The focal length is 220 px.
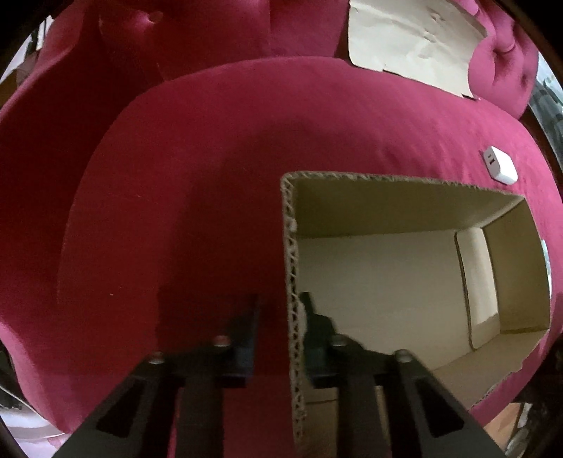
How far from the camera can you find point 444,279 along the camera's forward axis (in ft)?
0.435

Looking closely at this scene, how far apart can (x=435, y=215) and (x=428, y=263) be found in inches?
1.65

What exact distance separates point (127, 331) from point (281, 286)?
5.01 inches

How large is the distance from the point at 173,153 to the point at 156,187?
40 millimetres

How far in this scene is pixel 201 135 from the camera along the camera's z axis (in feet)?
0.614

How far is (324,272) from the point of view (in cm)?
13.9

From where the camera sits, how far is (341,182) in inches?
3.35

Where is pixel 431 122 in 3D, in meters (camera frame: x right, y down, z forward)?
(0.194, -0.154, 0.190)

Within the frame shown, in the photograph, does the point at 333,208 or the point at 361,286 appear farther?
the point at 361,286

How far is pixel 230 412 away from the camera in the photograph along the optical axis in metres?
0.111

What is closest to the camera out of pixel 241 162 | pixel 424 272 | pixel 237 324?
pixel 237 324

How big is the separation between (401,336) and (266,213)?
0.132m

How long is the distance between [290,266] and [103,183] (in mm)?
240

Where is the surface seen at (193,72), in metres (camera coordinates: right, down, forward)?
(-0.140, -0.284, 0.254)

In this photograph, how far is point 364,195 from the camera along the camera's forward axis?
0.308ft

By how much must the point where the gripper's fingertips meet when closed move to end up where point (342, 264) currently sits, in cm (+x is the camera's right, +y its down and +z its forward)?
(4.3, -2.1, 1.0)

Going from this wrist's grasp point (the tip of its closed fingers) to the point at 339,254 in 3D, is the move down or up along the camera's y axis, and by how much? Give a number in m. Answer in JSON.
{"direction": "up", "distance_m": 0.028}

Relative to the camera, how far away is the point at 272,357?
0.123 metres

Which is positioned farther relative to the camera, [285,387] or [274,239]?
[274,239]

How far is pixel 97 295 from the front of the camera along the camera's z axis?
0.456 ft

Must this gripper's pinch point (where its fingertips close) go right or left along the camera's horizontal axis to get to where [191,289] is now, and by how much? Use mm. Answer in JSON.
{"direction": "left", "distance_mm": 59}

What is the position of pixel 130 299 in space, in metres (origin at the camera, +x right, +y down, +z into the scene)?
(-0.116, 0.044, 0.138)

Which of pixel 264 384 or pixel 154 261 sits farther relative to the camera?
pixel 154 261

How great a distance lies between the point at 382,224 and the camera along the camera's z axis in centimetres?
12.9

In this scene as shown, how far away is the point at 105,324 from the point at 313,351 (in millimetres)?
174

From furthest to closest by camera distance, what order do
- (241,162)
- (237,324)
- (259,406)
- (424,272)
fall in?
1. (241,162)
2. (424,272)
3. (259,406)
4. (237,324)

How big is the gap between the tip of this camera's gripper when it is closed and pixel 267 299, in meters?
0.008
